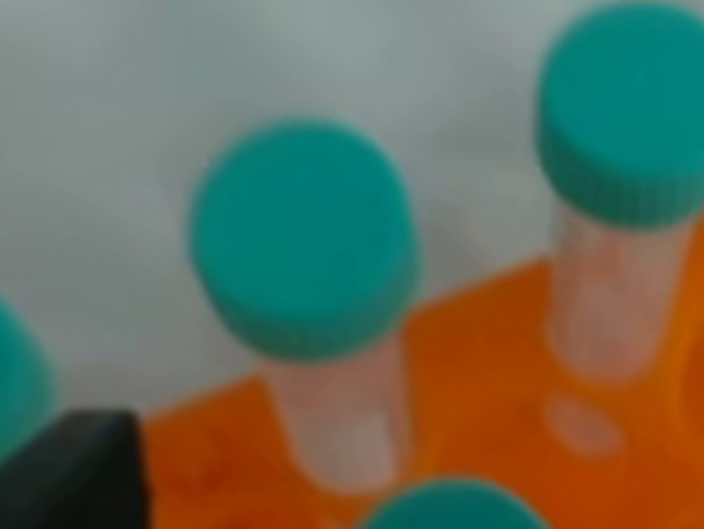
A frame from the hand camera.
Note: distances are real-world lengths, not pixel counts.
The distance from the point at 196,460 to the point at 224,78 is 11.9 cm.
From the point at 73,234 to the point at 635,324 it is 13.6 cm.
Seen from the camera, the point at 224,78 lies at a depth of 30.4 cm.
